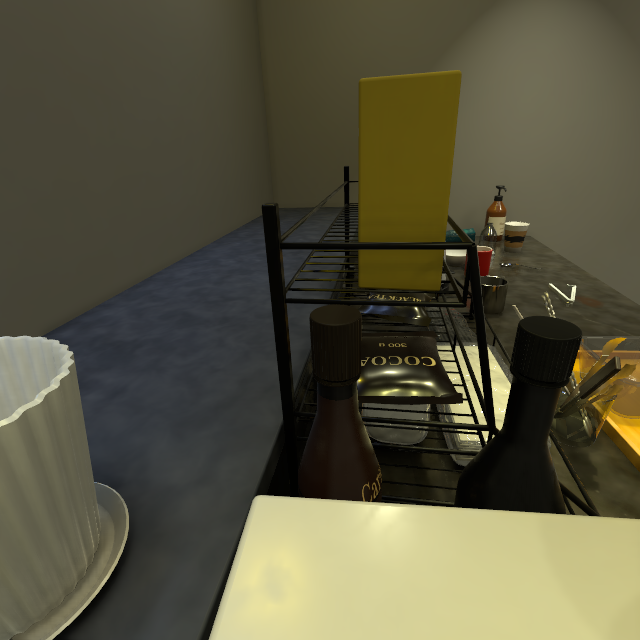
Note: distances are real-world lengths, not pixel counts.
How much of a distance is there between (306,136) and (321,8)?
1.582 ft

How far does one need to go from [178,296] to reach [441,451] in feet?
2.00

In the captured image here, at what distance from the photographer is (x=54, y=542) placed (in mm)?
225

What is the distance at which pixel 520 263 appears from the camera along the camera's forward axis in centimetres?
139.5

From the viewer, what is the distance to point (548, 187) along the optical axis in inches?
66.62

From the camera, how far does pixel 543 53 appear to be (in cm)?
149.9

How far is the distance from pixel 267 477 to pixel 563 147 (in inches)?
74.82

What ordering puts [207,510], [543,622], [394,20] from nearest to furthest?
[543,622], [207,510], [394,20]

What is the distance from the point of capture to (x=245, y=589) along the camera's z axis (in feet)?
0.50

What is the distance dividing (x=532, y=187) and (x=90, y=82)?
1721 mm

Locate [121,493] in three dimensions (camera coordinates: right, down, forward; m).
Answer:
(-0.175, 0.153, 0.330)

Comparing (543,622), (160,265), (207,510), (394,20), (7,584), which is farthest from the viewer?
(394,20)

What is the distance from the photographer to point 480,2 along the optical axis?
1.47m

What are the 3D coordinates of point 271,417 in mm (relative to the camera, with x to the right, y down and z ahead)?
(-54, 108, 416)

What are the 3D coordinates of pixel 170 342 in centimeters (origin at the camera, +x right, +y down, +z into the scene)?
(-23.6, 3.6, 59.2)

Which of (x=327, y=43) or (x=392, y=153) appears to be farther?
(x=327, y=43)

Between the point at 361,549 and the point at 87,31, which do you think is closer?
the point at 361,549

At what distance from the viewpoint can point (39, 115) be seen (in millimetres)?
618

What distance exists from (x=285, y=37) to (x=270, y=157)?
48.5cm

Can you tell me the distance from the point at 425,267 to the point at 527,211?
67.93 inches

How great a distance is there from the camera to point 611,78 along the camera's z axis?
149.7 centimetres

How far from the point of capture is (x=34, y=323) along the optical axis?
621 mm

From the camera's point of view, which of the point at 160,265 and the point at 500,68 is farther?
the point at 500,68
